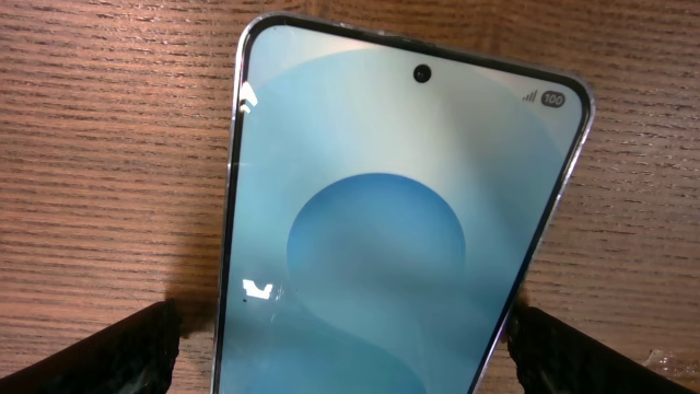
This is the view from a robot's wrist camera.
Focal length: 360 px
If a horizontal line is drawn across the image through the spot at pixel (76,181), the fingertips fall below it.
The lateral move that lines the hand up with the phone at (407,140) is 0.5 inches right.
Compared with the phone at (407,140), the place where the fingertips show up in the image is lower.
